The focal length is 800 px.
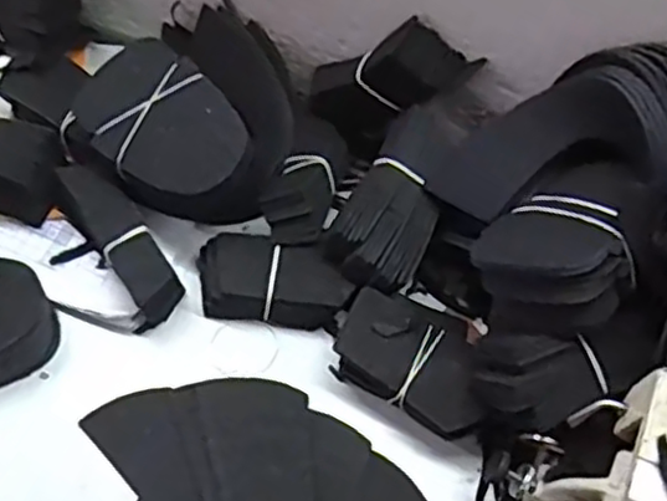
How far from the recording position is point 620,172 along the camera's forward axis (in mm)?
504

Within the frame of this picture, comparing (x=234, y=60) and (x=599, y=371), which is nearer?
(x=599, y=371)

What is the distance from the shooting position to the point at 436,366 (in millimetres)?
557

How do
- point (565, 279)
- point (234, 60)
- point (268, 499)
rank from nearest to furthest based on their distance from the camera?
point (565, 279), point (268, 499), point (234, 60)

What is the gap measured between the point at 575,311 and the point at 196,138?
286 mm

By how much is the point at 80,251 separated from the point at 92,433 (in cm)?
14.2

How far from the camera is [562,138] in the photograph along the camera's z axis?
0.532 m

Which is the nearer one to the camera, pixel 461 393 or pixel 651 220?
pixel 651 220

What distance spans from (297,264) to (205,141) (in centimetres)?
11.5

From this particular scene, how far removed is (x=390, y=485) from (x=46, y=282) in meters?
0.293

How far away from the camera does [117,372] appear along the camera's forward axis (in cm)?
59.0

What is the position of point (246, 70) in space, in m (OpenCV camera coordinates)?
(-0.070, -0.146, 0.646)

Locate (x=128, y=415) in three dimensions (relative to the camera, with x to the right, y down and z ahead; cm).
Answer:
(-14.7, 11.9, 57.4)

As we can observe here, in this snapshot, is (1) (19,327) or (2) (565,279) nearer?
(2) (565,279)

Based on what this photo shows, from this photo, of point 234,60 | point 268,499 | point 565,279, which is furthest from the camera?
point 234,60

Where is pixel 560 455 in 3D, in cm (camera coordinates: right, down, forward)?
(15.3, 13.8, 53.9)

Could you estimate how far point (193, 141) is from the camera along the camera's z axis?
0.573 m

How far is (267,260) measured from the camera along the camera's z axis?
0.599 meters

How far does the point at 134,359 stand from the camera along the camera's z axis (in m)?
0.596

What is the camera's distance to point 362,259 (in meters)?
0.574

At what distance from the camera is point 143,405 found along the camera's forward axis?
57.7 centimetres

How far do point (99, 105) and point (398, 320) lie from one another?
27.3 cm

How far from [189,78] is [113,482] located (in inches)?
11.71
